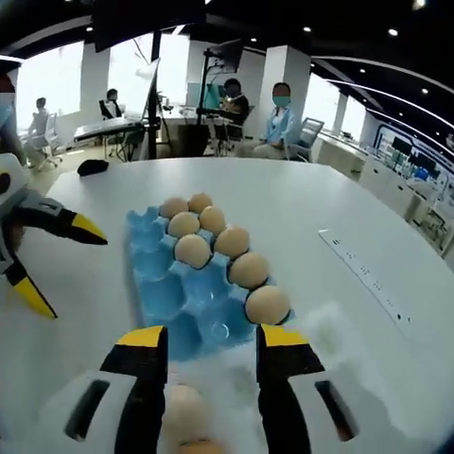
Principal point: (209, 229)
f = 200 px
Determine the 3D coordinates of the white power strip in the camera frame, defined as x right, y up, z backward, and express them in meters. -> [0.253, -0.022, -0.337]
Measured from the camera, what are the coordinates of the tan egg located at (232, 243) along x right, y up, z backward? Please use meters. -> [0.025, -0.011, -0.236]
